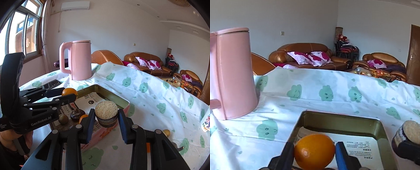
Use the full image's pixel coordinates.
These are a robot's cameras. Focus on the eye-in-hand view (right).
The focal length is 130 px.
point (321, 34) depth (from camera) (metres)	3.90
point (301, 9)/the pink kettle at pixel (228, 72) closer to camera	pink kettle at pixel (228, 72)
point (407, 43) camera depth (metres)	3.38
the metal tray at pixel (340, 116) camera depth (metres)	0.23
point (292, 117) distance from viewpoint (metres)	0.28
